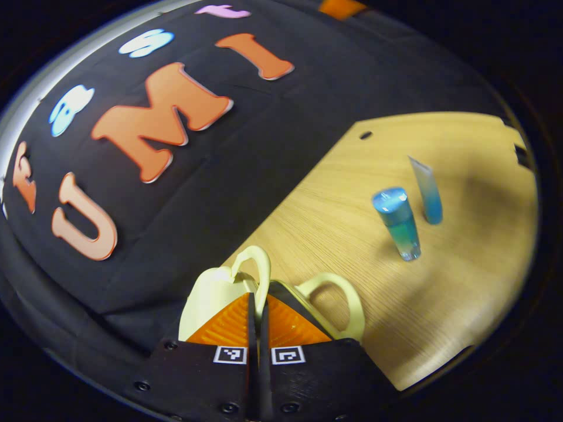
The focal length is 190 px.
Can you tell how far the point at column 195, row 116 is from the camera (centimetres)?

46.5 centimetres

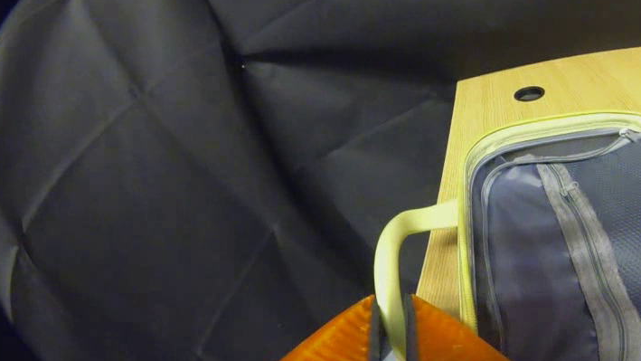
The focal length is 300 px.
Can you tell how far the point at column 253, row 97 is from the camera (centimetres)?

57.3 centimetres

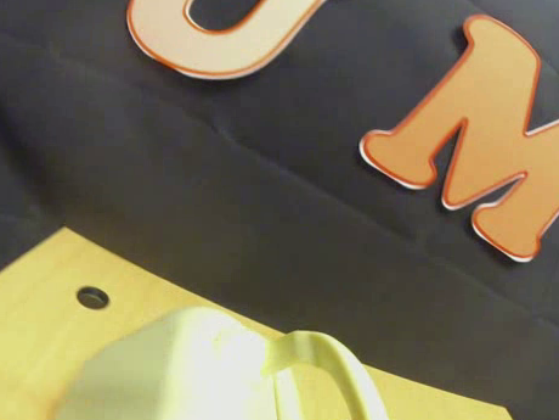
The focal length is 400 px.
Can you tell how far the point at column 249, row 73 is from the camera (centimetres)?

54.0 centimetres

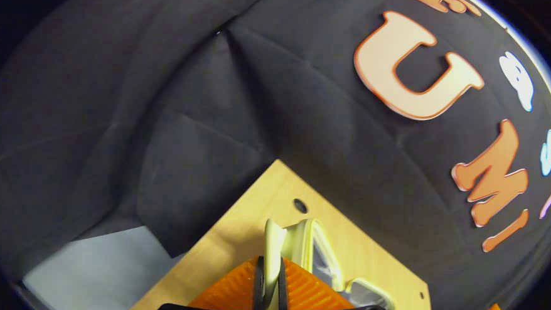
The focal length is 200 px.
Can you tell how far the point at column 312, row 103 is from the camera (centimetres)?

55.0 centimetres

